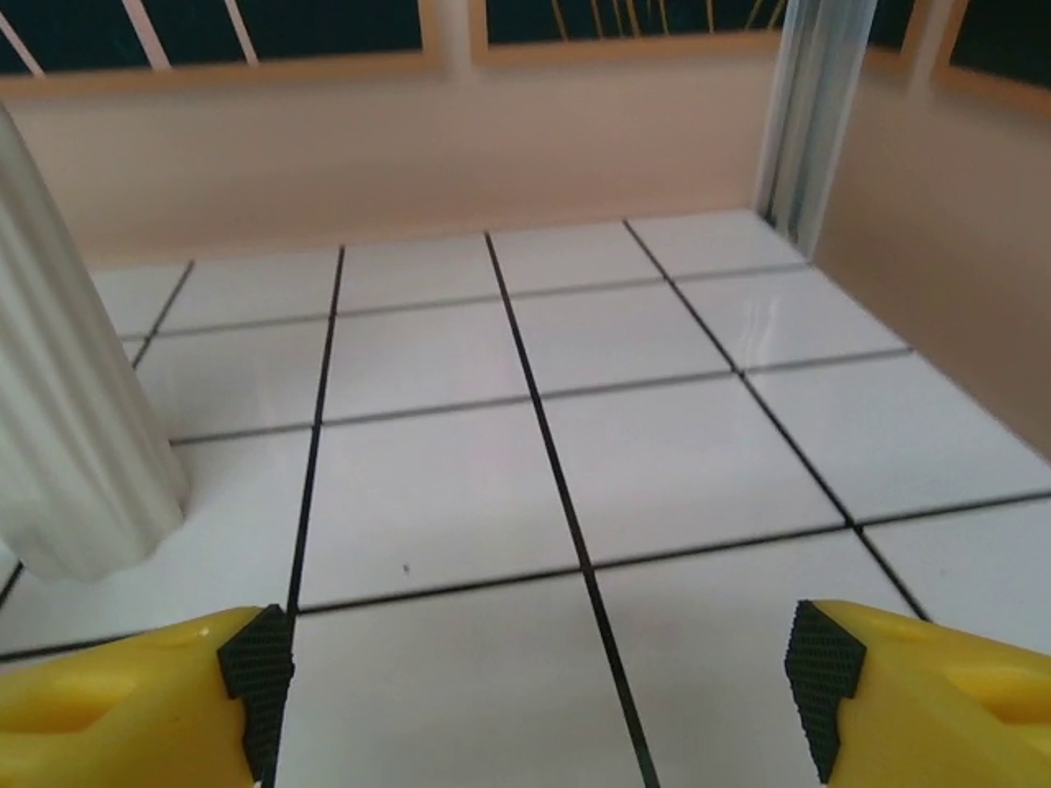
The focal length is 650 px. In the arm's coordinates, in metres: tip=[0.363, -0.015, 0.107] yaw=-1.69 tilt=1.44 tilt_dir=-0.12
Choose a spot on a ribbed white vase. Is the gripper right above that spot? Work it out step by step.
Ribbed white vase: pixel (74, 444)
Where the gripper would land: below the image
Offset right in the image ~ -0.142 m
Offset up in the image ~ 0.100 m
Image right, in the arm's axes = (cos(yaw), sin(yaw)) = (cos(-1.69), sin(-1.69)) = (-0.119, -0.993)
Image up, in the arm's axes = (-sin(yaw), cos(yaw)) = (0.993, -0.119)
Move = offset right * image right + offset up * image up = -0.142 * (-0.119, -0.993) + 0.100 * (0.993, -0.119) = (0.116, 0.129) m
Target = tip + move = (0.363, -0.015) + (0.116, 0.129) = (0.479, 0.114) m
Distance to move = sqrt(0.116**2 + 0.129**2) = 0.173 m
Lined up (within 0.02 m)? 0.173 >= 0.02, so no
